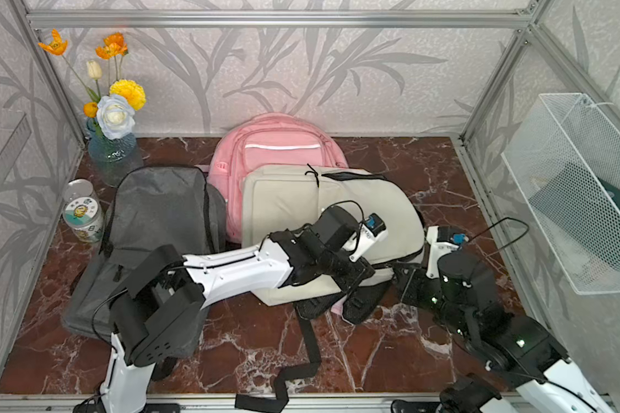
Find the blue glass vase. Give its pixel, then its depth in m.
(103, 148), 1.035 m
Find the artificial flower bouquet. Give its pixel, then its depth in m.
(113, 106), 0.820 m
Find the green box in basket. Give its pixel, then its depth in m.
(609, 219), 0.634 m
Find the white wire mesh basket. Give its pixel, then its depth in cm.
(583, 188), 67.9 cm
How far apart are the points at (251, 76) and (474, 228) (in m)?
0.708
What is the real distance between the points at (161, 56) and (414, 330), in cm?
89.4
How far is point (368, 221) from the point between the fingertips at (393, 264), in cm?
10.7
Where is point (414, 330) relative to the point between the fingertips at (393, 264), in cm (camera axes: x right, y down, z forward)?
7.7, 16.4, 9.7
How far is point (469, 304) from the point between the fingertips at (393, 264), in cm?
21.6
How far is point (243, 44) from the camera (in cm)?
104.7
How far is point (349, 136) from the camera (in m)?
1.238
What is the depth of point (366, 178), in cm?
103.6
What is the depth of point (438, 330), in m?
0.866
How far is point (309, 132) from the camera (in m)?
1.187
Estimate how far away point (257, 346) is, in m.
0.849
